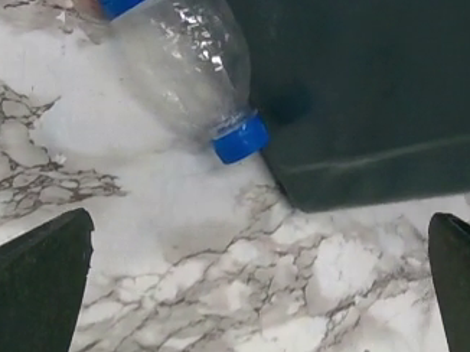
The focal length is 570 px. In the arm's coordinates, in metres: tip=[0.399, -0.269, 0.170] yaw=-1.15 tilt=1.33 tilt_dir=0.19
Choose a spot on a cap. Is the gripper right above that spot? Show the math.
Cap: pixel (248, 136)
Going straight down, the gripper lands at: (32, 283)
Offset right in the picture ≈ 0.083 m
Offset up in the picture ≈ 0.081 m
Picture right, in the arm's axes = (cos(yaw), sin(yaw)) = (cos(-1.15), sin(-1.15)) = (0.408, -0.913)
Picture up, in the arm's axes = (-sin(yaw), cos(yaw)) = (0.913, 0.408)
Move = offset right * picture right + offset up * picture up = 0.083 * (0.408, -0.913) + 0.081 * (0.913, 0.408) = (0.108, -0.043) m
Target = tip + move = (0.399, -0.269) + (0.108, -0.043) = (0.507, -0.312) m
Length of the move = sqrt(0.108^2 + (-0.043)^2) = 0.116 m
Lined up (within 0.02 m)? 0.116 >= 0.02, so no
